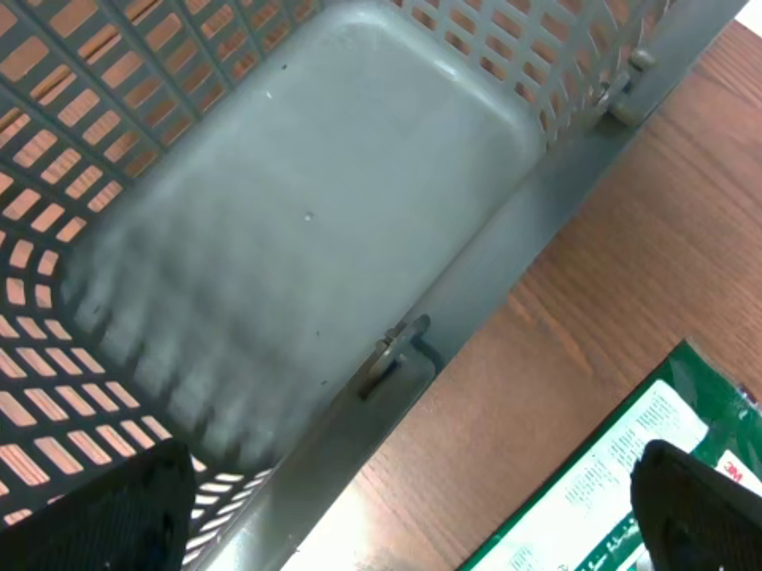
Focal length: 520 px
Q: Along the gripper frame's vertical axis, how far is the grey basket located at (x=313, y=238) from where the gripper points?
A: Down: 75mm.
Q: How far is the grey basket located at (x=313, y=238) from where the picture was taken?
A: 412mm.
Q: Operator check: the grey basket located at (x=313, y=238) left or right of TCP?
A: Left.
